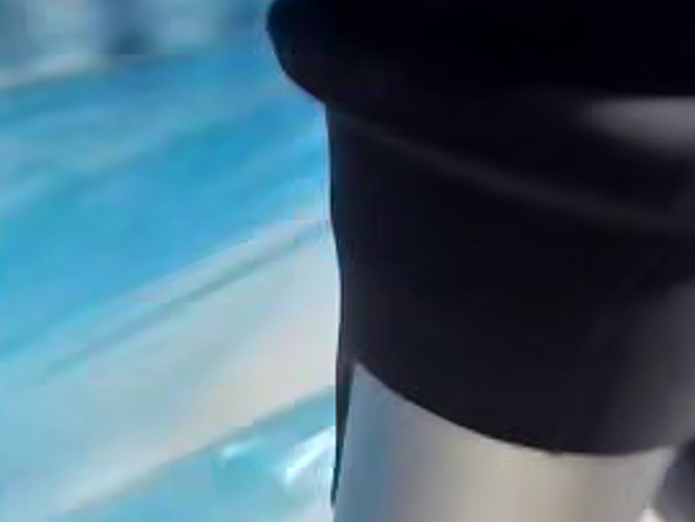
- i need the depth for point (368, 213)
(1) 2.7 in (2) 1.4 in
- 1
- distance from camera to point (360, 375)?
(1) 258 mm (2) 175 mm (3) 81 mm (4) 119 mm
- 3
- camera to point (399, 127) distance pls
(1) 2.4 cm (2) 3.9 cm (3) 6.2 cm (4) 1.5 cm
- 3
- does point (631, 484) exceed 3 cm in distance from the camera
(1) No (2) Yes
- 2
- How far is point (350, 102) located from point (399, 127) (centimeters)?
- 0.5 cm
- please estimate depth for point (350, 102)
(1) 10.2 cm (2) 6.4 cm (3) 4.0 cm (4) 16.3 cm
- 2
